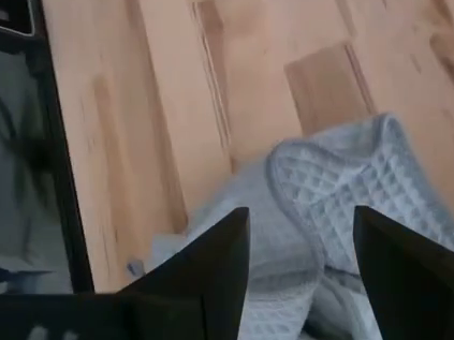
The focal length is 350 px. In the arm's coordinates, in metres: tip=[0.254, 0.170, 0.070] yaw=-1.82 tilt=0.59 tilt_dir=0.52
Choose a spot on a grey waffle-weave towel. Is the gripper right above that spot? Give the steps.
Grey waffle-weave towel: at (332, 172)
Where the gripper would land: (356, 205)
Error right in the image ~ -0.009 m
Error up in the image ~ 0.017 m
Image right, in the arm's axes = (cos(yaw), sin(yaw)) = (cos(-1.82), sin(-1.82)) = (-0.247, -0.969)
Image up, in the arm's axes = (-sin(yaw), cos(yaw)) = (0.969, -0.247)
Move = error right * image right + error up * image up = -0.009 * (-0.247, -0.969) + 0.017 * (0.969, -0.247) = (0.019, 0.005) m
Goal = tip + move = (0.254, 0.170) + (0.019, 0.005) = (0.273, 0.175) m
Length of the move = sqrt(0.019**2 + 0.005**2) = 0.01965 m
Lined up (within 0.02 m)? 0.01965 < 0.02, so yes
